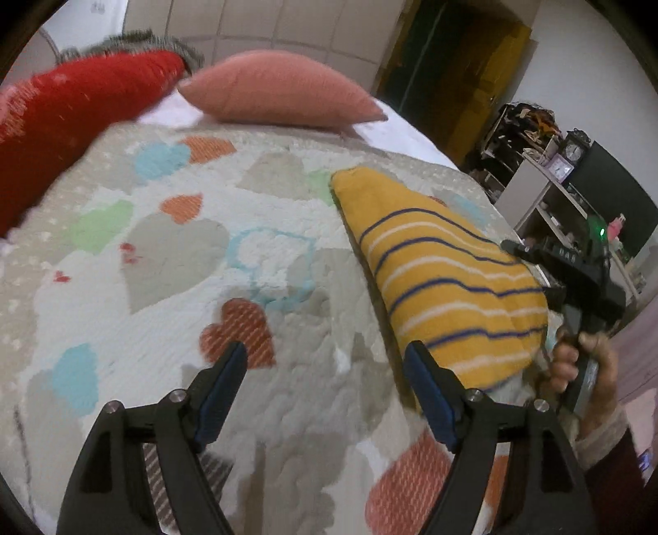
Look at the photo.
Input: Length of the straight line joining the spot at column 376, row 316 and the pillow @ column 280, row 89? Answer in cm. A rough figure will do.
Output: The actual distance between the spot at column 376, row 316 and the pillow @ column 280, row 89 is close to 44 cm.
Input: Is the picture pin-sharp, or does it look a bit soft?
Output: The picture looks a bit soft, with little fine detail.
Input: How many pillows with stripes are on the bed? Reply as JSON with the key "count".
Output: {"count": 1}
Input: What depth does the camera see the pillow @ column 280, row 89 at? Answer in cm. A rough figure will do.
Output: The pillow @ column 280, row 89 sits 38 cm from the camera.
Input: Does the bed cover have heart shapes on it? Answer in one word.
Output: Yes
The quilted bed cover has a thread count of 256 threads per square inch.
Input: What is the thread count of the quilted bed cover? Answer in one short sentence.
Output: The bed cover's thread count is 256 threads per square inch.
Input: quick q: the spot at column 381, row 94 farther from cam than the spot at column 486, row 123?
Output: Yes
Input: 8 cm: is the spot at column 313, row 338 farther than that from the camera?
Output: Yes
